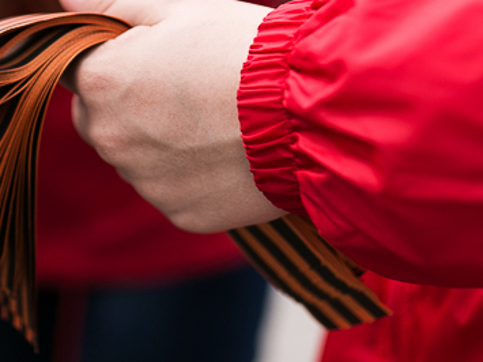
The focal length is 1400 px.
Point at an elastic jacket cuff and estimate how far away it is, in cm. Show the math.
Location: (271, 105)
Opposite edges: (271, 200), (279, 7)
Size in the image = √((279 − 271)² + (200 − 7)²) = 193 px
True size ≈ 8.0 cm
Depth = focal length × true size / size in the image = 1400 × 8.0 / 193 = 58.0 cm
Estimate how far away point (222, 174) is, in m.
0.605
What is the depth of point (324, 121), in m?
0.550
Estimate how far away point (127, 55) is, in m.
0.613
